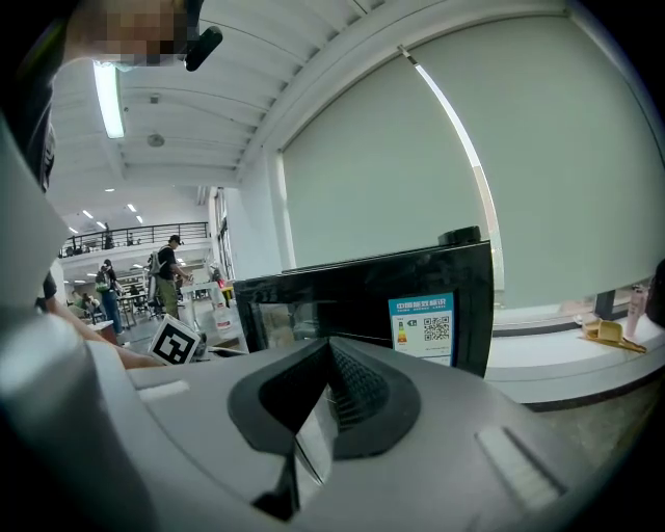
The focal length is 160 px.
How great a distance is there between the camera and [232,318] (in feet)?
7.111

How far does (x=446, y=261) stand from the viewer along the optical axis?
0.153 metres

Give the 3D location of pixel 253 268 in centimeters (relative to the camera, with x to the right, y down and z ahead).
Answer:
(-126.1, 9.7, 239.5)

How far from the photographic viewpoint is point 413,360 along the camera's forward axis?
7.1cm

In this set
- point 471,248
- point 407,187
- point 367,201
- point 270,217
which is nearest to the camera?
point 471,248

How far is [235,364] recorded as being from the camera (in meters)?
0.064

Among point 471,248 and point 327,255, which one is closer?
point 471,248

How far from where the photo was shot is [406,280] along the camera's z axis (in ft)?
0.600

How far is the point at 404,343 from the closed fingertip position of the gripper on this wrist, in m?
0.150

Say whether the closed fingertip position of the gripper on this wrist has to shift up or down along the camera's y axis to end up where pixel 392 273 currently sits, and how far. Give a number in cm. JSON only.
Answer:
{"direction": "up", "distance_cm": 3.9}

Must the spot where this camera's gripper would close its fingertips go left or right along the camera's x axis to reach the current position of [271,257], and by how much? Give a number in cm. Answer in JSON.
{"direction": "left", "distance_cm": 74.8}

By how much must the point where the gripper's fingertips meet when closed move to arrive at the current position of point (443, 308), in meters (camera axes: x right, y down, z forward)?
(0.141, 0.001, 0.055)

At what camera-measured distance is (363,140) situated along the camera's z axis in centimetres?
111.9

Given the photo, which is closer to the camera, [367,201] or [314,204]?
[367,201]

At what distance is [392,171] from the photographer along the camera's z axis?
1.017 metres

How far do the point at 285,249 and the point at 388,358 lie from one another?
187.5cm

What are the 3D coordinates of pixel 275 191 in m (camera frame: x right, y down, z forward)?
(-0.699, -0.899, 1.840)

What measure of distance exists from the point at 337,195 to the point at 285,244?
867mm

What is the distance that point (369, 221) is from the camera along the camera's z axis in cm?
120.4

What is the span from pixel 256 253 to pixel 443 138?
248.3cm

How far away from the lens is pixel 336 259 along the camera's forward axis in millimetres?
1480

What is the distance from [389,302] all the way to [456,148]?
1.157 meters

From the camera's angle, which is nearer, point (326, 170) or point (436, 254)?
point (436, 254)

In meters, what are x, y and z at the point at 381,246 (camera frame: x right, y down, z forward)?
(0.387, -0.121, 1.164)

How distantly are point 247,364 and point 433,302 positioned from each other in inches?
7.66

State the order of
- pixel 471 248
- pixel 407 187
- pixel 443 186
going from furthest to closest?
1. pixel 407 187
2. pixel 443 186
3. pixel 471 248

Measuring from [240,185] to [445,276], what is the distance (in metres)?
3.285
